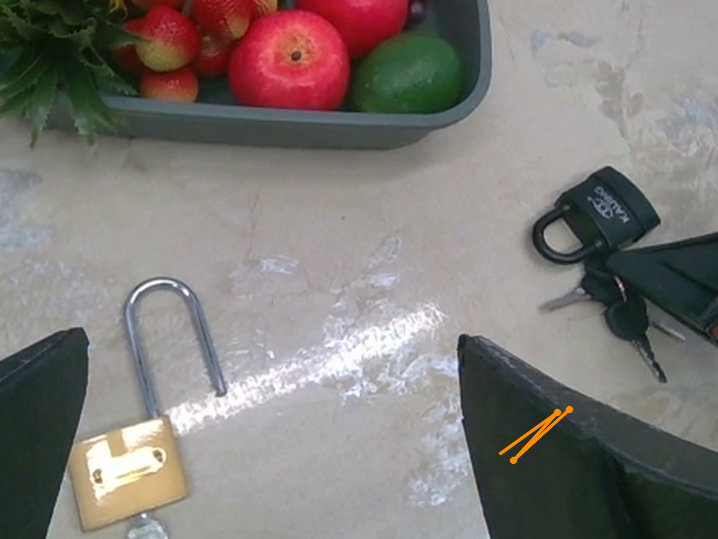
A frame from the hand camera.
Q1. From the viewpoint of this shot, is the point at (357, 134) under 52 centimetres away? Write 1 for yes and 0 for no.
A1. 1

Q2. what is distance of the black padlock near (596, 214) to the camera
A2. Around 45.9 centimetres.

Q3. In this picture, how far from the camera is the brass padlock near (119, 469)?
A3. Around 33.1 centimetres.

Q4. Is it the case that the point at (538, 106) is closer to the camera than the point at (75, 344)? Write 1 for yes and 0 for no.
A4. 0

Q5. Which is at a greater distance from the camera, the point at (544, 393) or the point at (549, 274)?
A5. The point at (549, 274).

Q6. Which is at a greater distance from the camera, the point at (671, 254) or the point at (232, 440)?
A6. The point at (671, 254).

